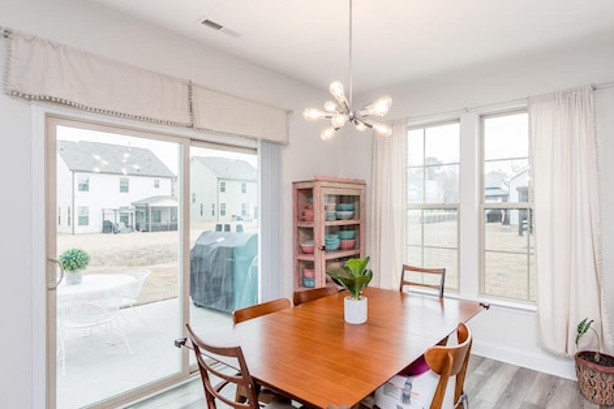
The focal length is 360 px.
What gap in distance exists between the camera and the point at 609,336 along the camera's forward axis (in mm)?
2629

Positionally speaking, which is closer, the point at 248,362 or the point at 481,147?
the point at 248,362

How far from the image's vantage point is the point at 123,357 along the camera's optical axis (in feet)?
9.45

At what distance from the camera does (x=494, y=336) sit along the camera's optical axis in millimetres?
3343

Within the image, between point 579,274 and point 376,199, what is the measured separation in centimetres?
206

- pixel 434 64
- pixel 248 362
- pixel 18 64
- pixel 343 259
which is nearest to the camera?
pixel 248 362

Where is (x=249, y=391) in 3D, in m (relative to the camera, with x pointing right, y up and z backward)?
(-0.20, -0.67, -1.29)

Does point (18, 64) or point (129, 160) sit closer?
point (18, 64)

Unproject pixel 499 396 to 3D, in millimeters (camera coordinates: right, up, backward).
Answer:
(1511, -1502, -2663)

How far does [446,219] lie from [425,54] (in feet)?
5.51

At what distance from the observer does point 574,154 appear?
282cm

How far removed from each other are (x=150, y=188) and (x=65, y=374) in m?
1.39

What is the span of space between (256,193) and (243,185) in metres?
0.17

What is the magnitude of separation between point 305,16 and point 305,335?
2.21m

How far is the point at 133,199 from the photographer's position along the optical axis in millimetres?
2882

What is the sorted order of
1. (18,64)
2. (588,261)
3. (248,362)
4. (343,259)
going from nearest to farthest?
(248,362)
(18,64)
(588,261)
(343,259)

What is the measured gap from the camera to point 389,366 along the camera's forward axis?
1.47 m

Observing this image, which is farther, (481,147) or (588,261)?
(481,147)

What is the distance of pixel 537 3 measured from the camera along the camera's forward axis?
91.9 inches

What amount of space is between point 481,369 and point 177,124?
3395 millimetres

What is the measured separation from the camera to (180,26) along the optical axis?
288 cm

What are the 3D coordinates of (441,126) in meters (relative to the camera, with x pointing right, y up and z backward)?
(1.49, 0.85, -3.84)

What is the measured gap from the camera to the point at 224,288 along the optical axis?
11.4 ft
